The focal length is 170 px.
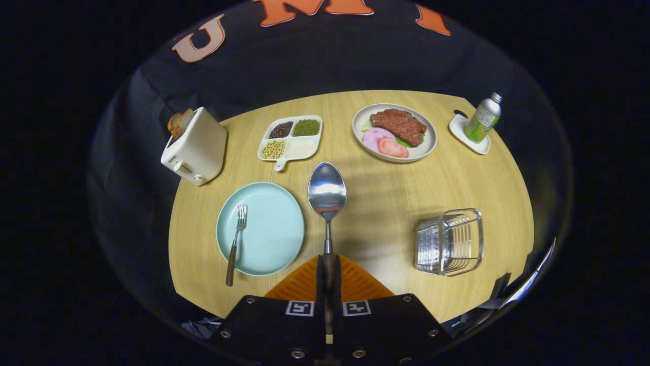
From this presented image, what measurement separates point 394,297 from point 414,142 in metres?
0.363

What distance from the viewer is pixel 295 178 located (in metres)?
0.359

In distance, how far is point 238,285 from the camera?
0.866ft

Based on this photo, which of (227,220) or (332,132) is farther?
(332,132)

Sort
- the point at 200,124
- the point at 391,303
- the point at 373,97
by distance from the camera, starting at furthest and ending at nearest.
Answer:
the point at 373,97, the point at 200,124, the point at 391,303

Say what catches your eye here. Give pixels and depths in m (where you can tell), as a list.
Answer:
- dark handle (329, 270)
- silver cap (496, 97)
- silver wire cutlery holder (449, 241)
- pale blue round plate (269, 229): 0.308 m
- brown wooden handle (231, 265): 0.242 m
- small white tray (458, 132): 0.335 m

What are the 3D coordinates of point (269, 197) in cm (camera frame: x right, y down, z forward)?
(-12.7, 1.9, 33.6)

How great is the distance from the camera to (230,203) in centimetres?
33.0

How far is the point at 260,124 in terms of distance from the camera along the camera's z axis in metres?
0.492

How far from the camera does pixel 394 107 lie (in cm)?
38.0

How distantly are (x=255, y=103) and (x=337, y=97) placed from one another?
38.3cm

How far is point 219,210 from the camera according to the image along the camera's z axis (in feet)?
1.168

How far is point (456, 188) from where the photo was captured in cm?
28.4

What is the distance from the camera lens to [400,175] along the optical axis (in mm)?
319

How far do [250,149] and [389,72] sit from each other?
57.9cm

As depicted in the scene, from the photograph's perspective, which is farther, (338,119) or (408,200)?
(338,119)

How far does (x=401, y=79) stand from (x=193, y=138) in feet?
2.372

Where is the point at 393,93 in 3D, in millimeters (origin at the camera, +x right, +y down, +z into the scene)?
(225, -388, 460)
